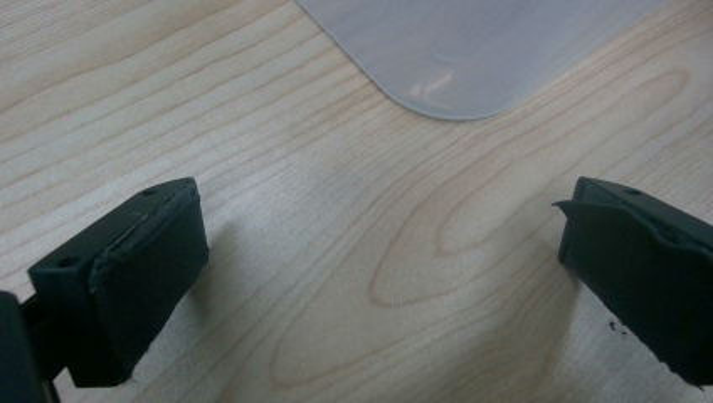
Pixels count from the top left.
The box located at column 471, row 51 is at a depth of 12.2 cm.
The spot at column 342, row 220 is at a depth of 10.1 cm.
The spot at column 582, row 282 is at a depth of 9.5 cm.
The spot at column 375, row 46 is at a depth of 12.3 cm.
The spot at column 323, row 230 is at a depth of 10.0 cm.
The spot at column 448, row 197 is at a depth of 10.4 cm.
